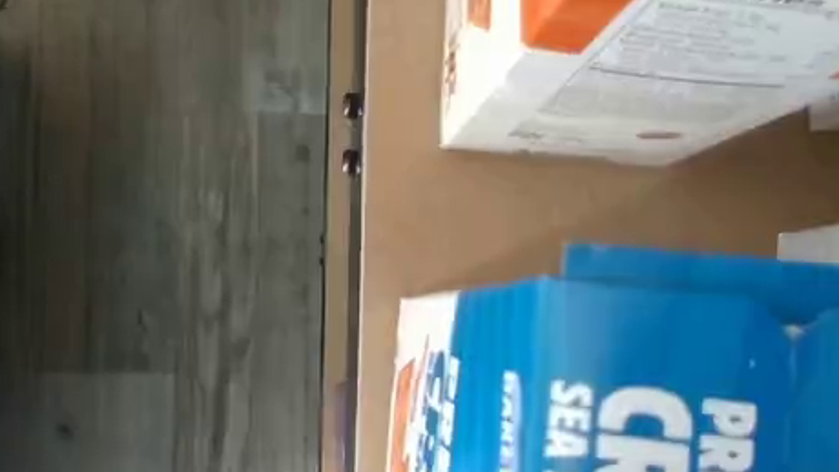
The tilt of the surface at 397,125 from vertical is 90 deg.
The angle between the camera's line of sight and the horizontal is 84 deg.
